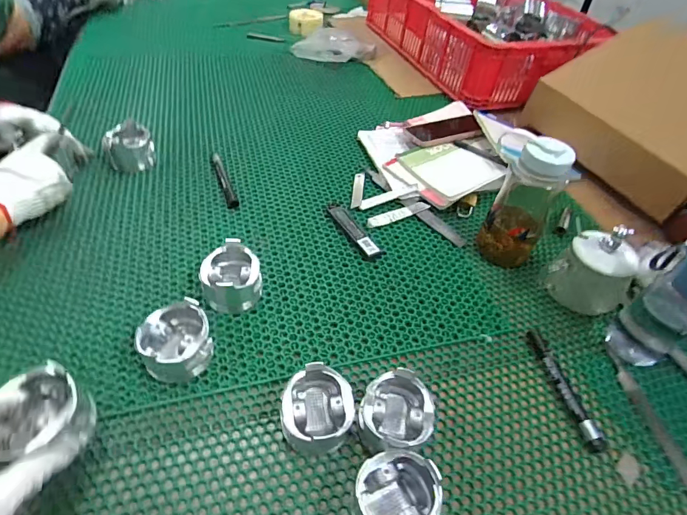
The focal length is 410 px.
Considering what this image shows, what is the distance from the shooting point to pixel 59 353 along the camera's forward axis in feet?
1.463

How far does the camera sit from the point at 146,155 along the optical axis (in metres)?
0.677

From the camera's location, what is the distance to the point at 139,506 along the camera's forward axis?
14.23 inches

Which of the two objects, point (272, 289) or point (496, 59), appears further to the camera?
point (496, 59)

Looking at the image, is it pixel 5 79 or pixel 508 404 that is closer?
pixel 508 404

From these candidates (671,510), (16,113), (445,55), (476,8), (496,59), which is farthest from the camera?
(476,8)

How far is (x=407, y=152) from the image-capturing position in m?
0.727

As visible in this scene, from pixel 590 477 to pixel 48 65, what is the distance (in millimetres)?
1439

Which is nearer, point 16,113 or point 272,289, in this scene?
point 272,289

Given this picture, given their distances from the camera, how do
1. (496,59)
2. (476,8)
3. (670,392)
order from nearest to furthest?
(670,392), (496,59), (476,8)

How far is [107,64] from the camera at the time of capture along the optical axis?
0.943 meters

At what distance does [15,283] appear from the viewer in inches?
19.77

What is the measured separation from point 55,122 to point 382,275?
0.569 meters

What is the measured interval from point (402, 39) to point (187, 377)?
100.5cm

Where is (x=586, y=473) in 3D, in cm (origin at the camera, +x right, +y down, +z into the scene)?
(25.0, 22.2, 41.9)

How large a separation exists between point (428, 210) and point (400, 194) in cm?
5.4

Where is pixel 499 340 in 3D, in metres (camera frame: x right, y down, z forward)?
(0.199, 0.105, 0.518)

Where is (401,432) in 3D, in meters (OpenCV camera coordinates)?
(0.058, 0.176, 0.410)

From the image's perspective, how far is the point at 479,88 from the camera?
2.866ft

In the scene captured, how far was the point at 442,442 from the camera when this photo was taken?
0.426 metres

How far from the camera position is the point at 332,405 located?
39.9 cm

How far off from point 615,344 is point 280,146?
24.15 inches

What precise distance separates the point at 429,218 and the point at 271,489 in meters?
0.432
